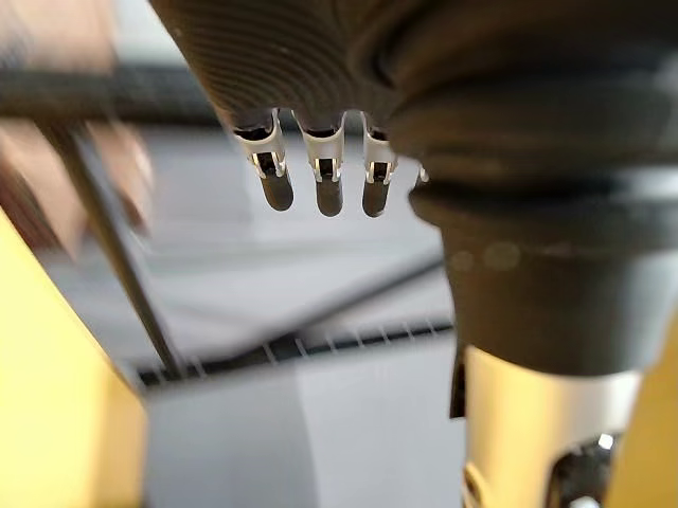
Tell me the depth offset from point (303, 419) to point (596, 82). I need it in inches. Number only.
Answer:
-25.8
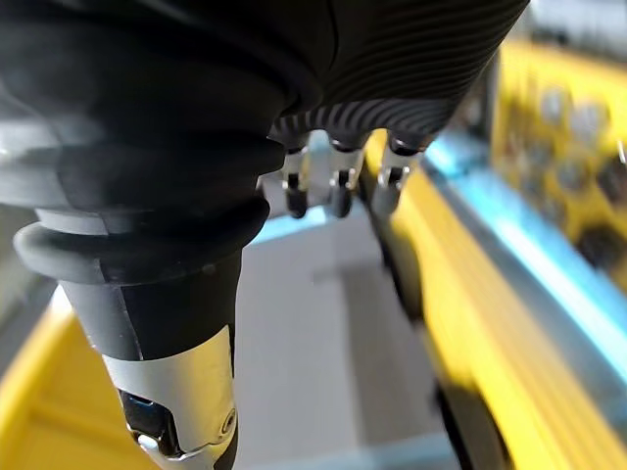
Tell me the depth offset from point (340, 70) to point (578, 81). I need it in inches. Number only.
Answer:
21.1
